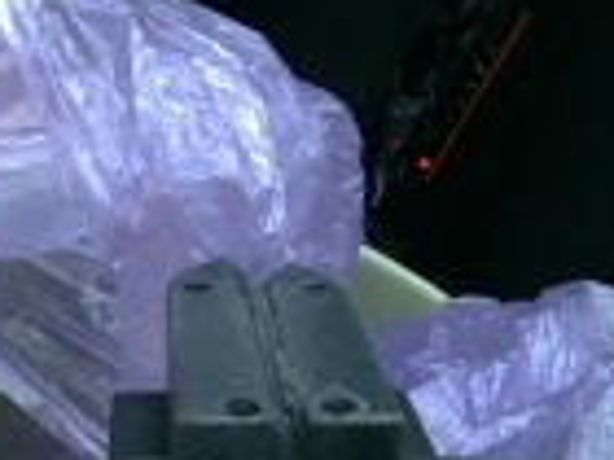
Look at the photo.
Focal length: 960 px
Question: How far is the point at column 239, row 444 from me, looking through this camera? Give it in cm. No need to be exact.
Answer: 8 cm

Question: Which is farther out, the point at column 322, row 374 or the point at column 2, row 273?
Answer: the point at column 2, row 273

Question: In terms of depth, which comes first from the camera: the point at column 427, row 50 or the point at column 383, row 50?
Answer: the point at column 383, row 50

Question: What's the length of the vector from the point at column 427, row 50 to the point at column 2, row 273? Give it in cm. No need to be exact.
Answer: 199 cm

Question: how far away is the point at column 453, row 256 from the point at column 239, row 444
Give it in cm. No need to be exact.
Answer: 208 cm

